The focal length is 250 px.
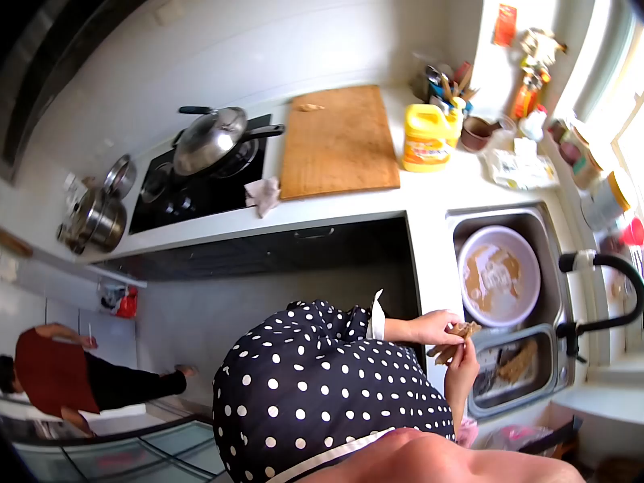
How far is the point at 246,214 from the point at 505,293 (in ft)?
2.985

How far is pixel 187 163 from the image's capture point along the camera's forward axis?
72.0 centimetres

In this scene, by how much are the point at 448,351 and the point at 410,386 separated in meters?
0.215

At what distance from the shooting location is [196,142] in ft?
2.321

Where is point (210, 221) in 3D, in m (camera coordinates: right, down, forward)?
(-0.392, -0.072, 0.801)

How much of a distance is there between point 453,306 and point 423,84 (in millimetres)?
752

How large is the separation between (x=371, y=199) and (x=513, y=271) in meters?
0.570

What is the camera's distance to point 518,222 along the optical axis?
63.1 cm

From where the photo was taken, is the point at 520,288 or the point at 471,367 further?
the point at 520,288

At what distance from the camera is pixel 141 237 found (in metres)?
0.940

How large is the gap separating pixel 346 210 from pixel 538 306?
2.398 ft

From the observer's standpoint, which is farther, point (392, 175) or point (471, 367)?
point (392, 175)

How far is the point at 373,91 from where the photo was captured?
0.812 metres

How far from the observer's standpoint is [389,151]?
685 mm

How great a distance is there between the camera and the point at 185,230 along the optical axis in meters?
0.849

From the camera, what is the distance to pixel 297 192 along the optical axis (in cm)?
70.4

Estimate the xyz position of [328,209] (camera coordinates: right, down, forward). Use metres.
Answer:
(0.018, -0.089, 0.687)

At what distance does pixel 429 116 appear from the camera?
0.493 meters

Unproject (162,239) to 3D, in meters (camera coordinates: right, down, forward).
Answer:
(-0.678, -0.010, 0.895)

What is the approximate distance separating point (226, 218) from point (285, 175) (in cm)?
24.6

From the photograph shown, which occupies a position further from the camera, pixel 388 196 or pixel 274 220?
pixel 274 220
